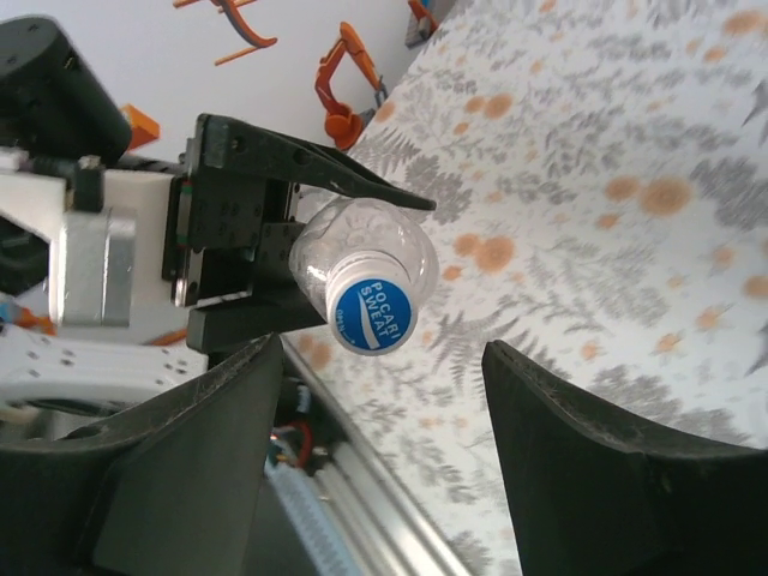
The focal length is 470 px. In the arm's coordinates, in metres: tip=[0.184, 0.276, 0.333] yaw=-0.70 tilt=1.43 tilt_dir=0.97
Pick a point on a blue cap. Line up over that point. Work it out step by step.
Blue cap: pixel (372, 316)
Where the gripper would land: (385, 349)
Error right in the image ≈ 0.000 m
Error up in the image ≈ 0.009 m
Image right, in the arm's axes = (cos(yaw), sin(yaw)) = (cos(-0.70), sin(-0.70)) = (0.765, -0.644)
Image up, in the arm's axes = (-sin(yaw), cos(yaw)) = (0.644, 0.765)
Move = error right × image right + error up × image up = 0.000 × (0.765, -0.644) + 0.009 × (0.644, 0.765) = (0.006, 0.007) m
New position = tip + move = (0.184, 0.276) + (0.006, 0.007) = (0.190, 0.283) m
Length of the move = √(0.006² + 0.007²) = 0.009 m
Lined up before moving (within 0.02 m)? 0.009 < 0.02, so yes
